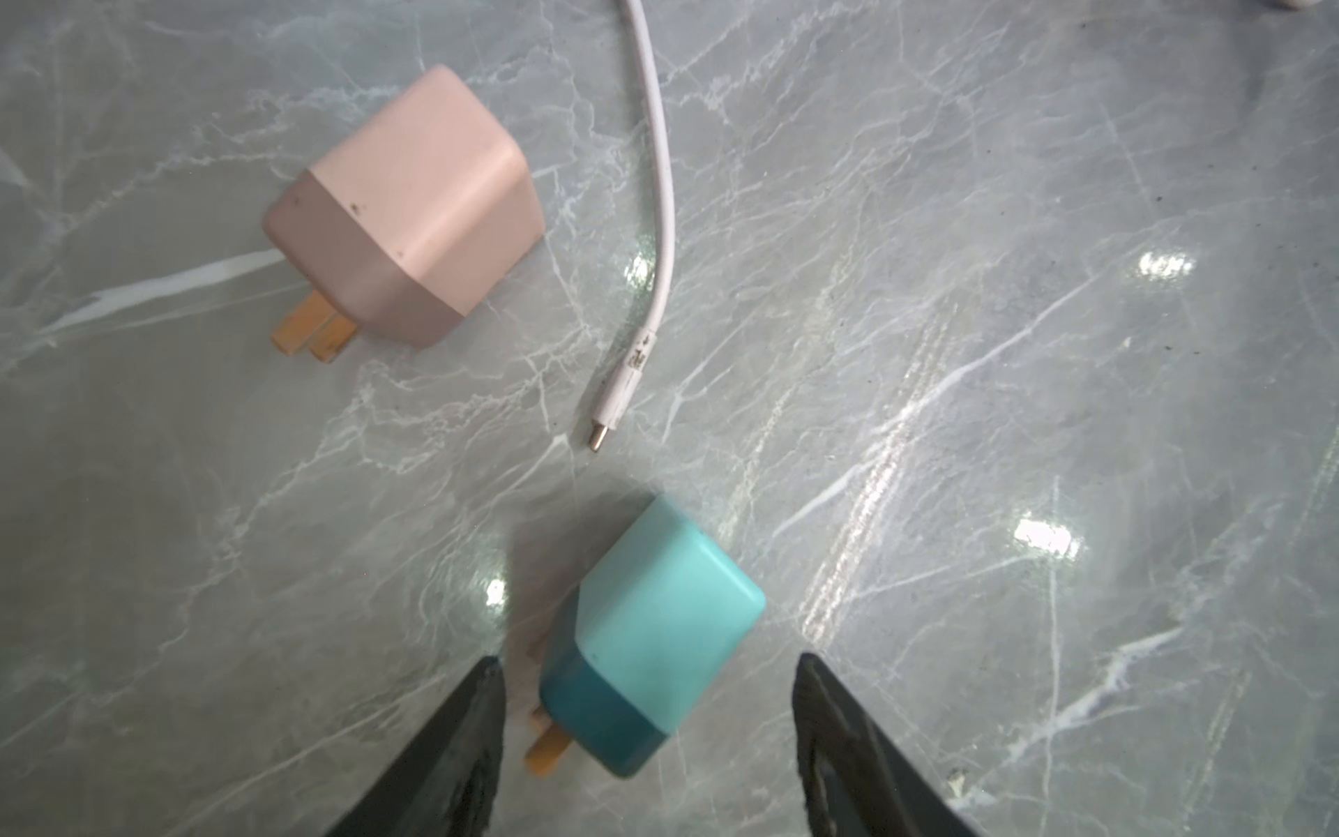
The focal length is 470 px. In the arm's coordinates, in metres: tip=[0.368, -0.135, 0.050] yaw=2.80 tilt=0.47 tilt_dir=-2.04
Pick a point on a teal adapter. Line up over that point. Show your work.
Teal adapter: pixel (652, 638)
Spot straight below the gripper: (656, 676)
Gap right in the image ≈ -0.001 m
Gap up in the image ≈ 0.008 m
Image right, in the arm's axes = (cos(yaw), sin(yaw)) = (cos(2.80), sin(2.80)) = (-0.942, 0.335)
Image up, in the arm's axes = (-sin(yaw), cos(yaw)) = (-0.335, -0.942)
Move = gap right × image right + gap up × image up = -0.001 × (-0.942, 0.335) + 0.008 × (-0.335, -0.942) = (-0.002, -0.008) m
New position = tip + move = (0.368, -0.135) + (-0.002, -0.008) = (0.366, -0.143) m
Length of the move = √((-0.002)² + (-0.008)²) = 0.008 m
Lined up before moving (within 0.02 m)? 0.008 < 0.02, so yes
